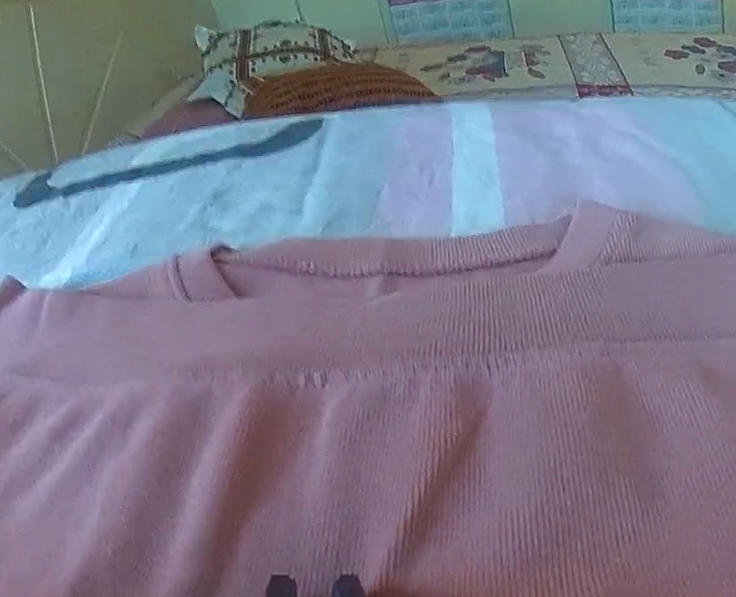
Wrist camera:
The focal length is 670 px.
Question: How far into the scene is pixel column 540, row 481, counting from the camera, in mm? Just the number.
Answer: 172

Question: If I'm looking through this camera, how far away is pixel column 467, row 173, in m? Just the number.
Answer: 0.346

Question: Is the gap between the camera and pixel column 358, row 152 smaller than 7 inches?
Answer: nope

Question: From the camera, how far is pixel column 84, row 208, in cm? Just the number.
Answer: 42.5

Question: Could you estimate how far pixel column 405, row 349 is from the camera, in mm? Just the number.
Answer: 228

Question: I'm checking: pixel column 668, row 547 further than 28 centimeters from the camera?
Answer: nope

